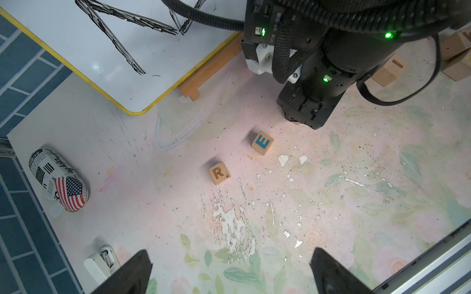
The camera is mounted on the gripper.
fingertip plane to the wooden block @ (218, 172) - 18.9 cm
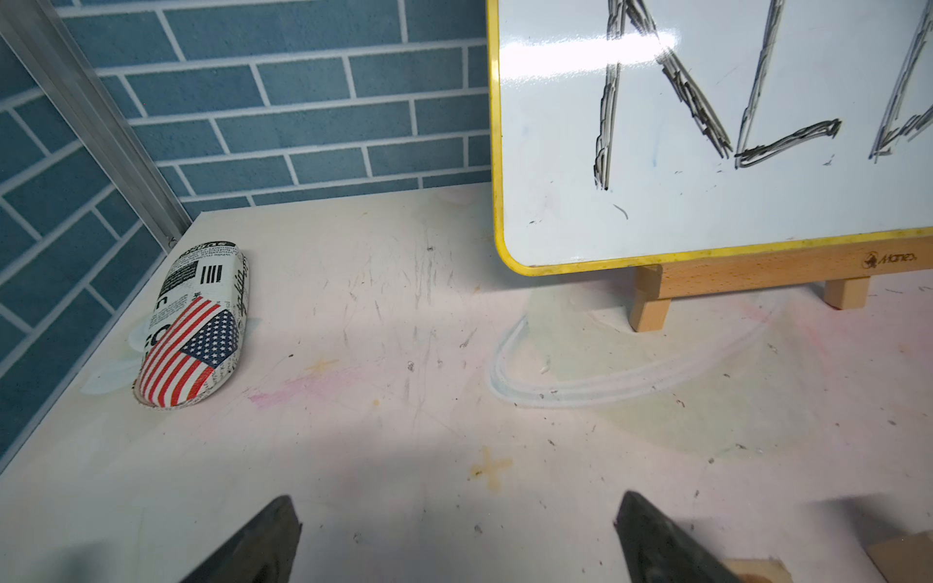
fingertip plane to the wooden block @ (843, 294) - 15.5 cm
